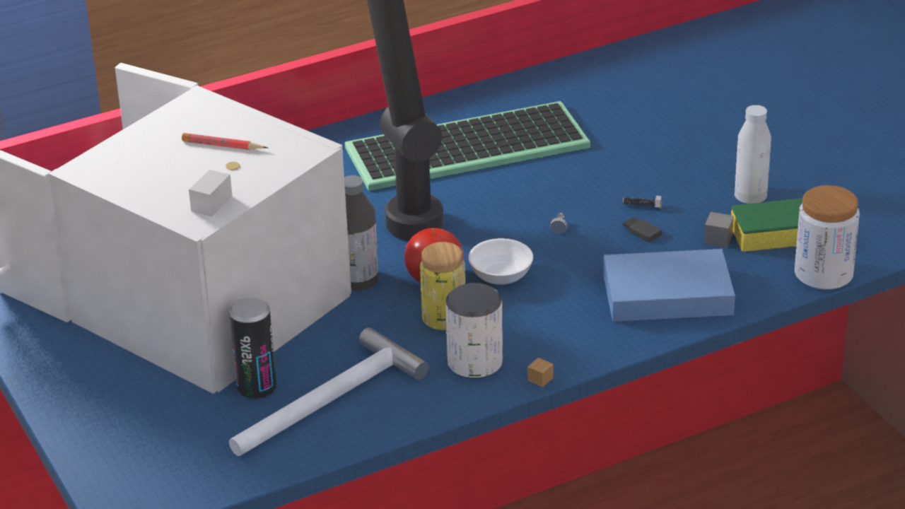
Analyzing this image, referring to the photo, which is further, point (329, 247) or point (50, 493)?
point (50, 493)

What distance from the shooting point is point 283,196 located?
2.852 meters

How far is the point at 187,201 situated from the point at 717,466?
1662mm

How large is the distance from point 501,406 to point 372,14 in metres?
0.566

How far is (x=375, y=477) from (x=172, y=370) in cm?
102.8

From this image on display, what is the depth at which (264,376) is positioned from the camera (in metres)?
2.849

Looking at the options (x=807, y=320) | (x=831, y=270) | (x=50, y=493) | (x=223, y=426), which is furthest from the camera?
(x=807, y=320)

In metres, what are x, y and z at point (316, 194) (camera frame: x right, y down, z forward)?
(-0.182, -0.080, 2.909)

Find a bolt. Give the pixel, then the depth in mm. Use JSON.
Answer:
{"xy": [644, 202], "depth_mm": 3216}

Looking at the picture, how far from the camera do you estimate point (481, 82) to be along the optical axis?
11.603 feet

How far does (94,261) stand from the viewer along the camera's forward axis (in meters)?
2.914

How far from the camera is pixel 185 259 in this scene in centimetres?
277.7

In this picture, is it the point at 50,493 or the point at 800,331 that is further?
the point at 800,331

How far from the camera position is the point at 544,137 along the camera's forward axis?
336.6 cm

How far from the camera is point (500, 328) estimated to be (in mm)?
2872

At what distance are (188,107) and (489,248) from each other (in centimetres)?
47.2

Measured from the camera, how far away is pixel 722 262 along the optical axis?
9.984 ft

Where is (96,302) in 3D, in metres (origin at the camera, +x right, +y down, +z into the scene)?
(-0.485, 0.065, 2.959)
